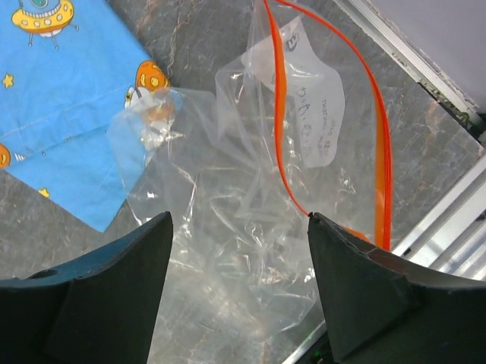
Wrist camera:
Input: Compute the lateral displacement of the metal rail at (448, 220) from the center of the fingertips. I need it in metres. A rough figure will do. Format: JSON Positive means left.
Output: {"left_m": -0.21}
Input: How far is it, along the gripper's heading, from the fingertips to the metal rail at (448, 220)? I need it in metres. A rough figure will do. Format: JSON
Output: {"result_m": 0.07}
